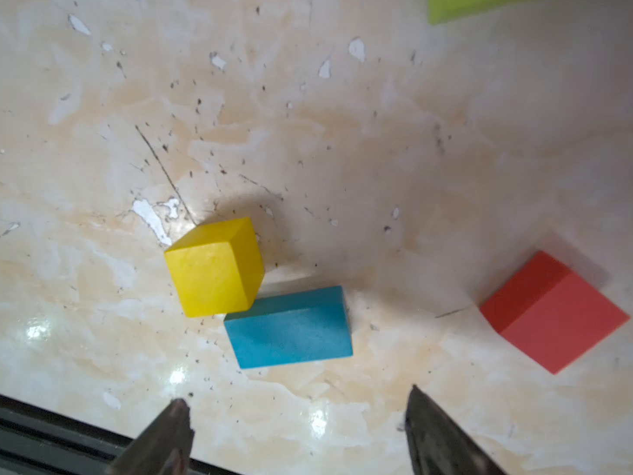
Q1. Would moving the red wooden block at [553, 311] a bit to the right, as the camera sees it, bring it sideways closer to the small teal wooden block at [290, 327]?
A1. No.

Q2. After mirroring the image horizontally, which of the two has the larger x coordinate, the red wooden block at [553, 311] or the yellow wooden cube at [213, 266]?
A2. The yellow wooden cube.

